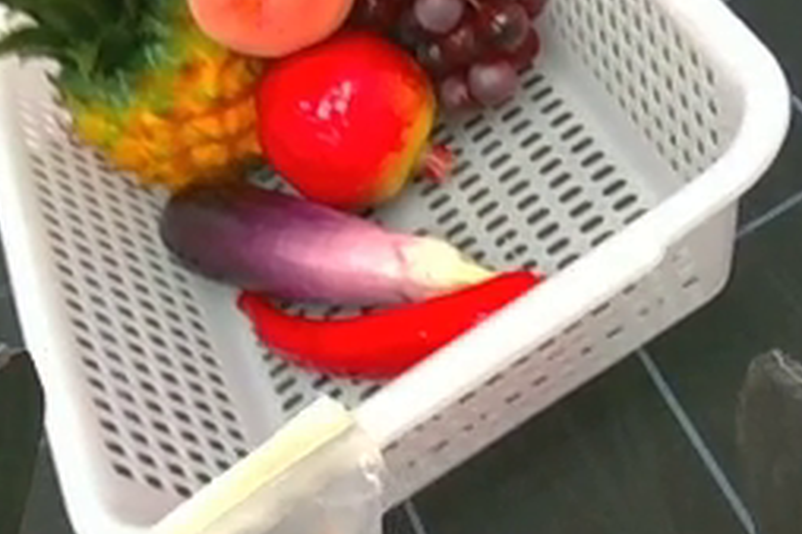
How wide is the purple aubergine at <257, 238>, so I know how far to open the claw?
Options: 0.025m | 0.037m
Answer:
0.037m
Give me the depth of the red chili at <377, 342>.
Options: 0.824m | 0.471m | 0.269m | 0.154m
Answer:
0.471m
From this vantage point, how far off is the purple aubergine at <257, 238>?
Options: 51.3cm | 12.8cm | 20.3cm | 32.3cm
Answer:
51.3cm
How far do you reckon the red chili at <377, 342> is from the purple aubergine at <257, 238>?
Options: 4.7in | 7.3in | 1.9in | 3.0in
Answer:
3.0in
